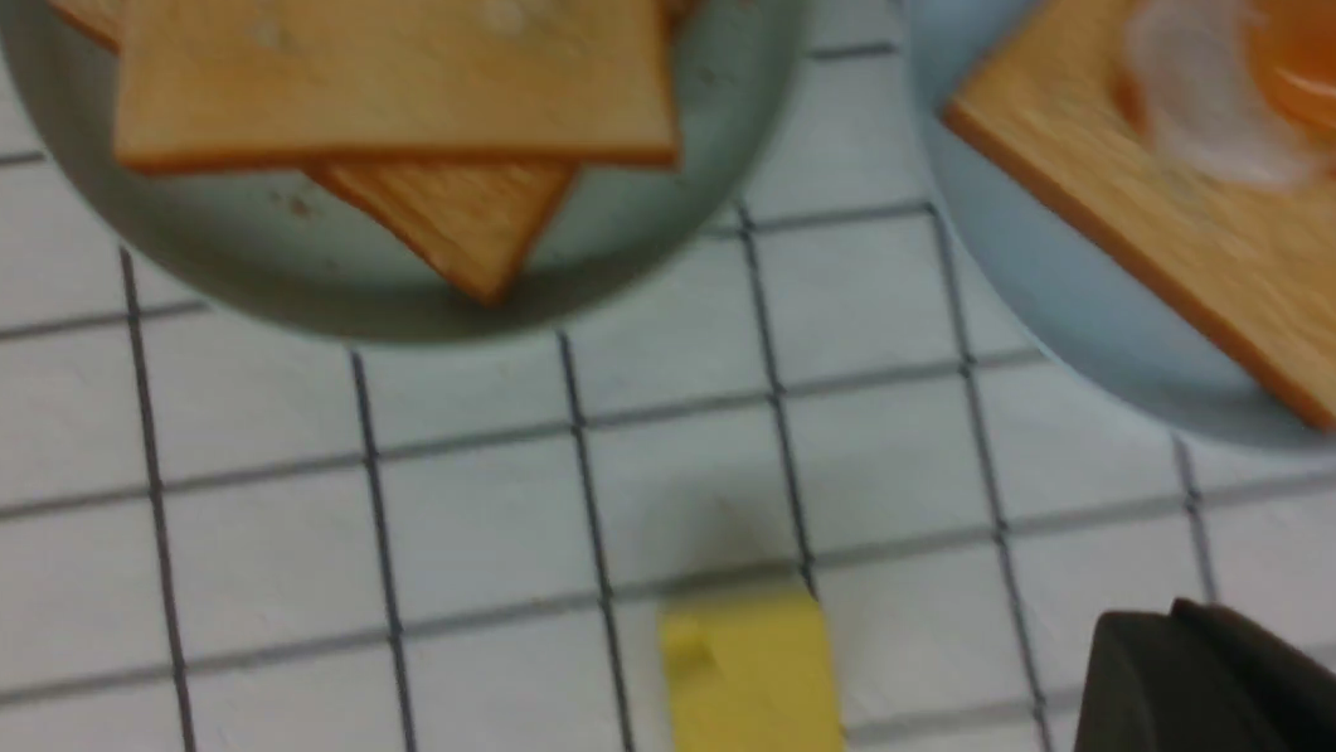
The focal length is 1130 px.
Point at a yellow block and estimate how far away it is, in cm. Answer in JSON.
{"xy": [748, 668], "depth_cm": 23.0}
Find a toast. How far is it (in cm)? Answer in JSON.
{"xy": [1297, 271], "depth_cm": 25.8}
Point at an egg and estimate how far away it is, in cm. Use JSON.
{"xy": [1297, 42], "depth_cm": 24.2}
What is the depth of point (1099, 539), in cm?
27.4
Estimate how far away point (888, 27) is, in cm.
28.4
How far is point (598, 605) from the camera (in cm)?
26.1
